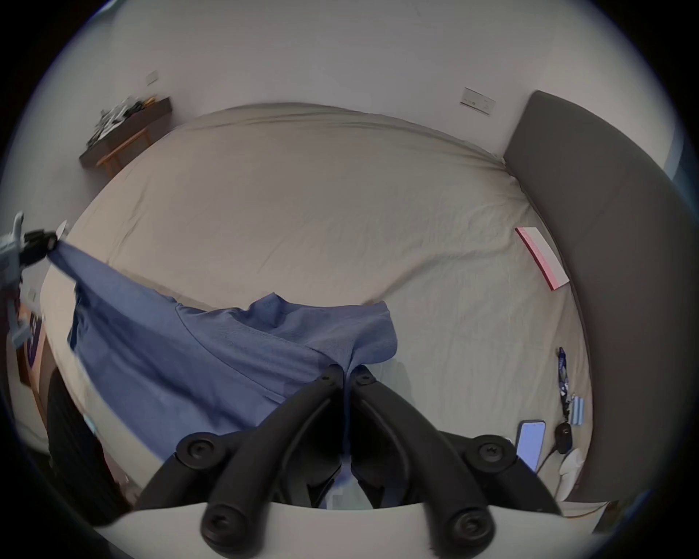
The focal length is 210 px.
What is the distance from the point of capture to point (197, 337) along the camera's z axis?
20.6 centimetres

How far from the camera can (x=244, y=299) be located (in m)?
0.280

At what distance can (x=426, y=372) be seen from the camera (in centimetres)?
25.4

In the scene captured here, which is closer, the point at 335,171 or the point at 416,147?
the point at 335,171

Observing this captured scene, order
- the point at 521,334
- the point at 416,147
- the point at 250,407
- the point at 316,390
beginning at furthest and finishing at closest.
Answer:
the point at 416,147 > the point at 521,334 > the point at 250,407 > the point at 316,390

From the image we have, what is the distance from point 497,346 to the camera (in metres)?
0.280

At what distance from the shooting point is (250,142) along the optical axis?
565 mm

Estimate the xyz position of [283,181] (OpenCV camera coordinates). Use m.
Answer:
(-0.157, -0.232, 0.438)

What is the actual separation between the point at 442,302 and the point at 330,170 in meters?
0.408

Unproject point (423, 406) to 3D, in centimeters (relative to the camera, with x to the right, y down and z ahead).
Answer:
(9.9, 16.8, 22.9)

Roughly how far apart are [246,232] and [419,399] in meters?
0.392

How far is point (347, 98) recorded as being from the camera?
0.810 meters

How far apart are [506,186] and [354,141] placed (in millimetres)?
631

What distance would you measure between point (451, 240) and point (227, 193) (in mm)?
515

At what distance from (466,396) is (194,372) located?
375mm

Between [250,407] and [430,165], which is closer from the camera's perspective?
[250,407]

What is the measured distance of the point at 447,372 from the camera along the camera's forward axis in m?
0.256

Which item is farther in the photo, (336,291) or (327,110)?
(327,110)

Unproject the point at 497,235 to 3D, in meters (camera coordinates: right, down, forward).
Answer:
(0.378, -0.114, 0.433)

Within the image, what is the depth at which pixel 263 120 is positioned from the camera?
0.696 meters

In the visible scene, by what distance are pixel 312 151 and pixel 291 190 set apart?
215mm

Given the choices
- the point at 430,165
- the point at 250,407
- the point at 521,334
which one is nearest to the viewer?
the point at 250,407

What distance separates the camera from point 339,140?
0.596m
